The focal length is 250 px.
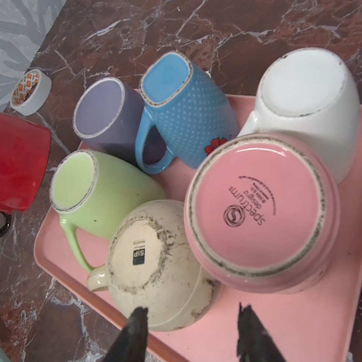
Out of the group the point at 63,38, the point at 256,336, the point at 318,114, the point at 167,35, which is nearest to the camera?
the point at 256,336

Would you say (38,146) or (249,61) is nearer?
(38,146)

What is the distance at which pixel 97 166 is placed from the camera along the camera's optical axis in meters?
0.224

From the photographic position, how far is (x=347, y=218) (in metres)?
0.210

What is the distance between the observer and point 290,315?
0.206 meters

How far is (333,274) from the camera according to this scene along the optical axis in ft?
0.661

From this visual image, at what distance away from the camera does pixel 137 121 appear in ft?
0.909

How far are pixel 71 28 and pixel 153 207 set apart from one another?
56.2 cm

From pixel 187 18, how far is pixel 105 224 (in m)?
0.341

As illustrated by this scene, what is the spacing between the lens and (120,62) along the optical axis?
0.445 metres

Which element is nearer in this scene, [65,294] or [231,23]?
[65,294]

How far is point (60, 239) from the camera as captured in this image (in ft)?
1.180

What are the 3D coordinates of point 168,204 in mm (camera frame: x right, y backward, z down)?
(-10, -208, 18)

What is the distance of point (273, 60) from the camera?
300 millimetres

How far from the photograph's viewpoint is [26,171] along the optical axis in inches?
9.51

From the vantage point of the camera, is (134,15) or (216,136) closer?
(216,136)

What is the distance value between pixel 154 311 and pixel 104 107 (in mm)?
199

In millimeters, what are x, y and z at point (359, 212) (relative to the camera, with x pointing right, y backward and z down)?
(153, -207, 25)

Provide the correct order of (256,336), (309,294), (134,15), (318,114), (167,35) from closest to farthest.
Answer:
(256,336) < (318,114) < (309,294) < (167,35) < (134,15)

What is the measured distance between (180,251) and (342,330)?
136 millimetres

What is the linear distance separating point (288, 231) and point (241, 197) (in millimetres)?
31

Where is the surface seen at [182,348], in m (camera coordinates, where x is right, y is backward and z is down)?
(0.002, -0.238, 0.148)

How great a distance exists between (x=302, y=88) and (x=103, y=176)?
0.169 meters
